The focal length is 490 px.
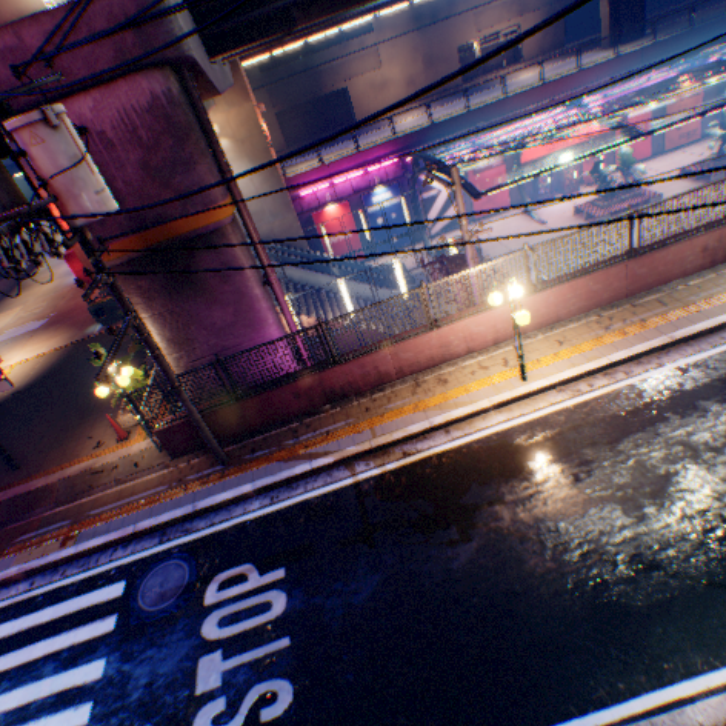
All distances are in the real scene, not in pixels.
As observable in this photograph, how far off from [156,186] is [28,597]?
361 inches

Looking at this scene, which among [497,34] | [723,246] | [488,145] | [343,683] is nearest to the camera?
[343,683]

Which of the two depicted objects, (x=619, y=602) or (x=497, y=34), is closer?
(x=619, y=602)

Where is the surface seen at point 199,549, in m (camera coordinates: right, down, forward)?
(-3.37, 3.82, 10.03)

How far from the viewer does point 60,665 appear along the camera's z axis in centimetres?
876

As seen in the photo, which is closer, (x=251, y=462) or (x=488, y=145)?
(x=251, y=462)

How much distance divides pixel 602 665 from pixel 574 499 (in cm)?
265

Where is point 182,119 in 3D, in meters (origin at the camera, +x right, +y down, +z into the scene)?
(-3.75, -5.05, 10.06)

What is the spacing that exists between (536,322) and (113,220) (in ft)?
33.2

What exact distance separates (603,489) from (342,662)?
5.13 meters

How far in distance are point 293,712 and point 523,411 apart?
691 centimetres

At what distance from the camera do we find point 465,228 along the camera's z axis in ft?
42.2

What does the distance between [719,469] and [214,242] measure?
428 inches

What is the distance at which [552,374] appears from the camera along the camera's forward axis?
1095cm

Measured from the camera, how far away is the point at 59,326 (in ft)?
77.0

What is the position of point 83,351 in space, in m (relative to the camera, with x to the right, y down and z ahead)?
(-11.44, -0.48, 19.86)

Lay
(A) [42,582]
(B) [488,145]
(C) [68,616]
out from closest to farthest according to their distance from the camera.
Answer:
(C) [68,616]
(A) [42,582]
(B) [488,145]

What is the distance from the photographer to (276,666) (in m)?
7.66

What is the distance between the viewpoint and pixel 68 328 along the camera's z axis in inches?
900

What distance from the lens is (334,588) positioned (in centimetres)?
847

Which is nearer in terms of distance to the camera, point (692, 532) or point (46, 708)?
point (692, 532)

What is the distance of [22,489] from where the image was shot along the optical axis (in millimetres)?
12854

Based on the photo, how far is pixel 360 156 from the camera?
31.4m
